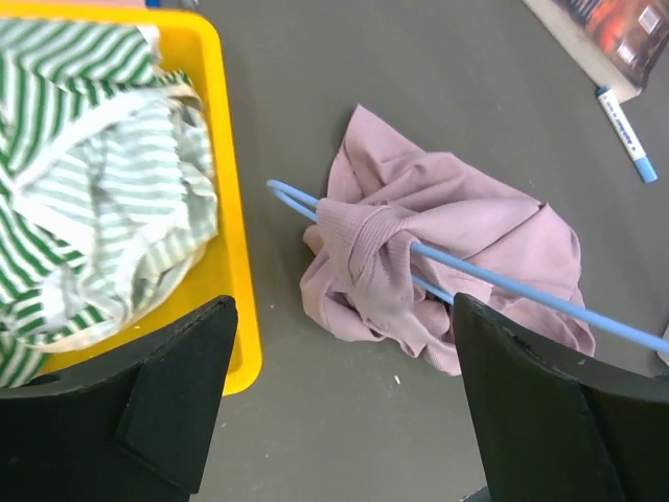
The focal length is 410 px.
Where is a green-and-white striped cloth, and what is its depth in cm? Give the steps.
Pixel: (108, 194)
Opposite edges: (108, 24), (108, 336)
Apparent span = 336 − 24 = 312 px
Actual span ≈ 19.1 cm
Distance from the camera = focal length × actual span ÷ apparent span = 410 × 19.1 ÷ 312 = 25.1 cm
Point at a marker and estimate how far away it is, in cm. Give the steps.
Pixel: (604, 94)
Opposite edges: (602, 88), (650, 181)
Apparent span = √((650 − 602)² + (181 − 88)²) = 105 px
Actual span ≈ 12.1 cm
Distance from the camera = focal length × actual span ÷ apparent span = 410 × 12.1 ÷ 105 = 47.2 cm
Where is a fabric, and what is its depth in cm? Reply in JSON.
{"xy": [395, 194], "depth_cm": 32.5}
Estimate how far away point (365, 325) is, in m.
0.29
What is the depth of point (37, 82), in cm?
23.0
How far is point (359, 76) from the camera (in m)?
0.37
